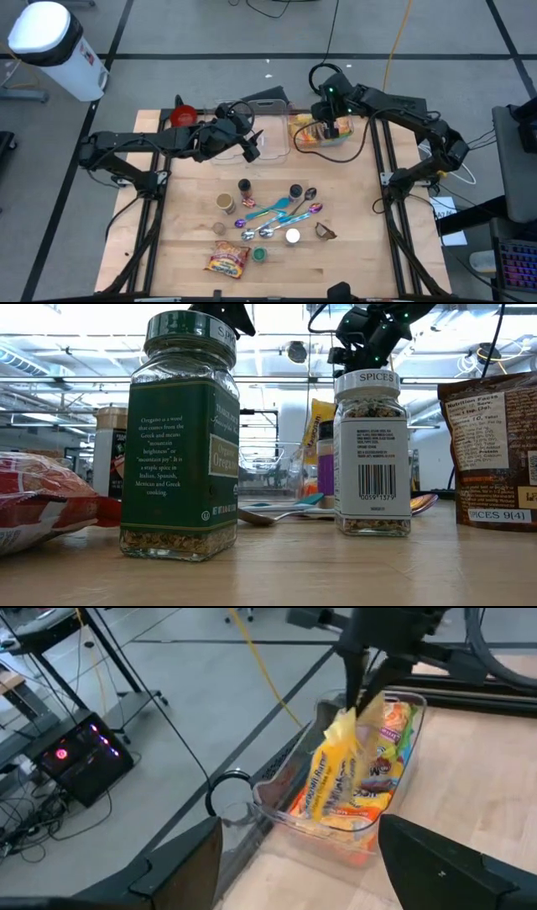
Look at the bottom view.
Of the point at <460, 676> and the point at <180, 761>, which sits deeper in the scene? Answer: The point at <180, 761>, it's more distant.
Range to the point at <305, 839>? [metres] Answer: Close to 0.47 m.
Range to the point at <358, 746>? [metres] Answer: 0.34 m from the camera.
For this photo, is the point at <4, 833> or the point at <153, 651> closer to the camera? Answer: Pretty sure it's the point at <4, 833>.
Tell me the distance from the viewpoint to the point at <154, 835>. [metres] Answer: Looks like 1.79 m.
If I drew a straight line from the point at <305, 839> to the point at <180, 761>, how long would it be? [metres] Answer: It comes to 1.90 m.
